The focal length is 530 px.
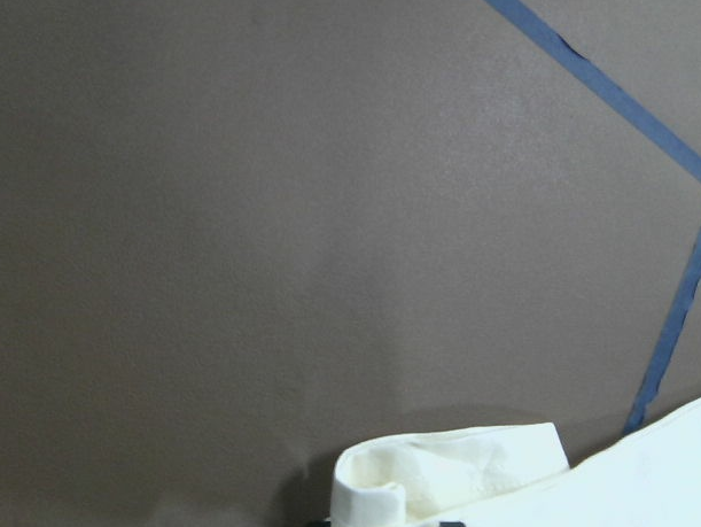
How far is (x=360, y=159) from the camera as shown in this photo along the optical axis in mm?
174

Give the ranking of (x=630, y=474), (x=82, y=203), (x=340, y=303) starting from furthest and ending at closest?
(x=630, y=474) > (x=340, y=303) > (x=82, y=203)

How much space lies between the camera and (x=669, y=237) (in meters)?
0.216

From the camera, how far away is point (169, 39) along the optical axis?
0.522ft

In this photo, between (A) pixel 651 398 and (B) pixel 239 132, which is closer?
(B) pixel 239 132

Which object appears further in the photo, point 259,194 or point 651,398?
point 651,398

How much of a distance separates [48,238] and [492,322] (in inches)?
5.66

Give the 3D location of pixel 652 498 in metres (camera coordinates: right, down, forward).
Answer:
(0.118, 0.092, 0.207)

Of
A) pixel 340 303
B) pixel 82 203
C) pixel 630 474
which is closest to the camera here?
pixel 82 203

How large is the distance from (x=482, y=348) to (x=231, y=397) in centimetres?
8.8

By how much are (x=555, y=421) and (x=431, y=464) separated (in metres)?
0.053

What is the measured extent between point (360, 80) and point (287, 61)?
0.081 ft

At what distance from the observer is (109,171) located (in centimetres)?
15.3

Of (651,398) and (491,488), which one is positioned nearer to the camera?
(491,488)

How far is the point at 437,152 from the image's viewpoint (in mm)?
184

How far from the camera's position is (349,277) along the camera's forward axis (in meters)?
0.172

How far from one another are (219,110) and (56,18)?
50mm

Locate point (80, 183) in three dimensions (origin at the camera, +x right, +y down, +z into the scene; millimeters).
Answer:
(-76, -23, 150)

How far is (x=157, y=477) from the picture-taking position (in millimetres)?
154

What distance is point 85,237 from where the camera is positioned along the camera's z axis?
0.151 m

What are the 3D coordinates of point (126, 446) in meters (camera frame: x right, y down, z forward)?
(-0.064, 0.052, 0.152)

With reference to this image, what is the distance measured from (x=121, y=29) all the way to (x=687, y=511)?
0.880ft

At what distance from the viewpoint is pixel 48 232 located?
14.8 centimetres
